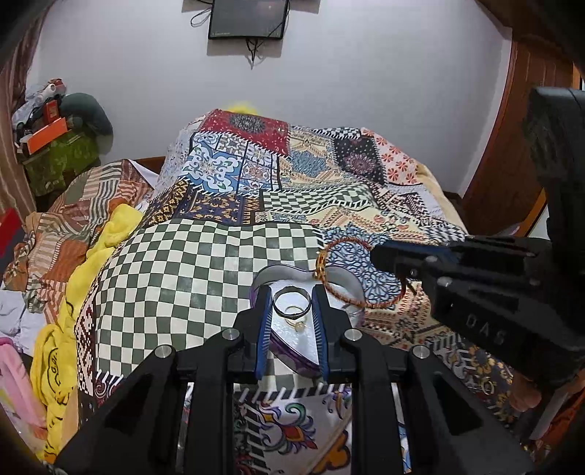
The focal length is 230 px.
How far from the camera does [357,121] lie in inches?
51.08

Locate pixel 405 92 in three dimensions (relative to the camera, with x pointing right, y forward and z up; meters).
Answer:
(0.753, 1.146, 0.962)

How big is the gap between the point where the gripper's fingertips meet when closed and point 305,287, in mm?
74

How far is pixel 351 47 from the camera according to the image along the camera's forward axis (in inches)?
36.75

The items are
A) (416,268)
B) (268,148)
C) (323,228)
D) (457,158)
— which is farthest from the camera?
(457,158)

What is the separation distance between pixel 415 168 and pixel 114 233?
2.641 feet

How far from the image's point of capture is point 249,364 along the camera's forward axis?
0.069 metres

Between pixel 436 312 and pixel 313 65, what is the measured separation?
1374 mm

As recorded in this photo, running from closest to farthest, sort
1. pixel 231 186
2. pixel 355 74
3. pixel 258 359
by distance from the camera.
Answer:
pixel 258 359 → pixel 231 186 → pixel 355 74

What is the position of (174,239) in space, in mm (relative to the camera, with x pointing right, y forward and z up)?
(-127, 217, -4)

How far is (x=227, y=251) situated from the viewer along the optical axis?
8.89 inches

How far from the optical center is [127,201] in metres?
0.622

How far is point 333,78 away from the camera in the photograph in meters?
1.078

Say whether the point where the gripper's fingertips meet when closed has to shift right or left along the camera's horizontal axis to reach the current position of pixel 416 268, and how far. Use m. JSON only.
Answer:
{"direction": "right", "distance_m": 0.067}

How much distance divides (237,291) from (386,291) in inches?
6.08

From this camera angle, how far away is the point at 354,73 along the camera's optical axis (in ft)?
3.479

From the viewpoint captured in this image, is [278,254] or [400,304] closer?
[400,304]

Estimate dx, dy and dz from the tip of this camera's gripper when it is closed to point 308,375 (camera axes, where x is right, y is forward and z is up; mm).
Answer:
(13, 27, -79)

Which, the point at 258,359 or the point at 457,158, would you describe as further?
the point at 457,158

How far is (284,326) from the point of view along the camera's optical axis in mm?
168

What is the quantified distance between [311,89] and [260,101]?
1.016ft

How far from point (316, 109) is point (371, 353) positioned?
1.410 meters

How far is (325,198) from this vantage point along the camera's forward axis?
0.373 meters

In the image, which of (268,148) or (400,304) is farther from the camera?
(268,148)

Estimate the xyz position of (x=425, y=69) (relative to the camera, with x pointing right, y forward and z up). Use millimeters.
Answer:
(898, 1015, 1131)

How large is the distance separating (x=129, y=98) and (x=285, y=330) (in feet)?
5.042

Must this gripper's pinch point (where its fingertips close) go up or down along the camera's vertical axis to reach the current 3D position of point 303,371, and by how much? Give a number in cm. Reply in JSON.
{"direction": "down", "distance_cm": 7.3}
